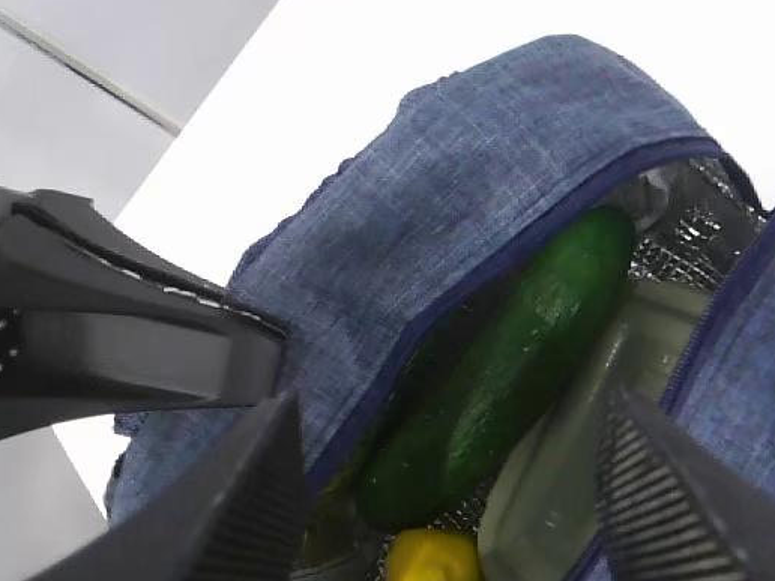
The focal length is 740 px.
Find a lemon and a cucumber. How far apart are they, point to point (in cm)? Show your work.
Lemon: pixel (422, 577), depth ≈ 23.6 cm
Cucumber: pixel (494, 371), depth ≈ 21.8 cm
Offset across the image ≈ 7.1 cm
Depth offset = 23.6 - 21.8 = 1.8 cm
Total distance = sqrt(offset across the image^2 + depth offset^2) = sqrt(7.1^2 + 1.8^2) = 7.3 cm
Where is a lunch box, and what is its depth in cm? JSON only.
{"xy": [569, 461], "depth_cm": 22.2}
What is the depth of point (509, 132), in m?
0.172
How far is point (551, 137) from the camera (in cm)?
17.0
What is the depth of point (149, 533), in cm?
8.0
